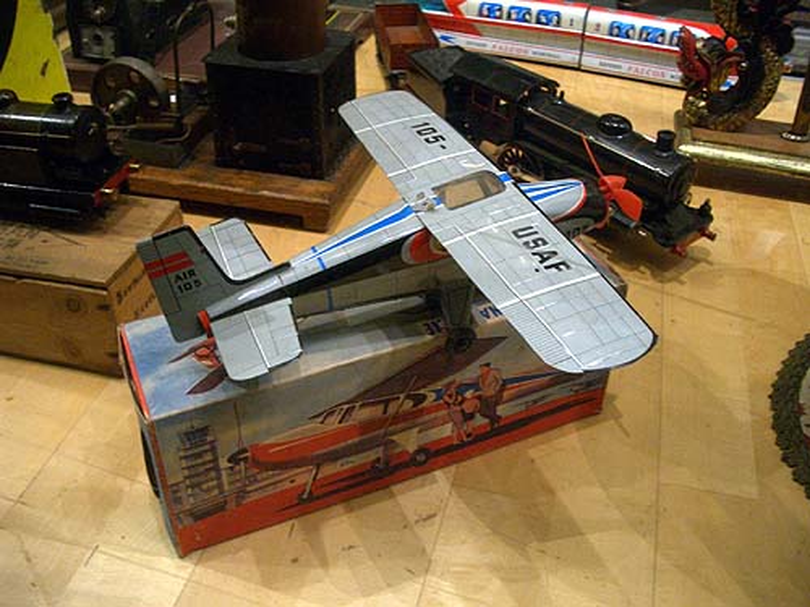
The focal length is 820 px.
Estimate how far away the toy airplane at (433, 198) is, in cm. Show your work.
Opposite edges: (159, 308), (629, 302)
True span ≈ 30.8 cm
Span in the image = √((629 − 159)² + (308 − 302)²) = 470 px
Depth = focal length × true span ÷ span in the image = 820 × 30.8 ÷ 470 = 53.7 cm
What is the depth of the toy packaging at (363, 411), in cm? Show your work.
Opposite edges: (165, 522), (608, 375)
True span ≈ 34.8 cm
Span in the image = √((608 − 165)² + (522 − 375)²) = 467 px
Depth = focal length × true span ÷ span in the image = 820 × 34.8 ÷ 467 = 61.1 cm
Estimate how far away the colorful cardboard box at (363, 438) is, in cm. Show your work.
Opposite edges: (166, 524), (608, 374)
True span ≈ 34.8 cm
Span in the image = √((608 − 166)² + (524 − 374)²) = 467 px
Depth = focal length × true span ÷ span in the image = 820 × 34.8 ÷ 467 = 61.1 cm
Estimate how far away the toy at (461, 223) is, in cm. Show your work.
Opposite edges: (172, 337), (652, 327)
True span ≈ 31.4 cm
Span in the image = √((652 − 172)² + (337 − 327)²) = 480 px
Depth = focal length × true span ÷ span in the image = 820 × 31.4 ÷ 480 = 53.6 cm
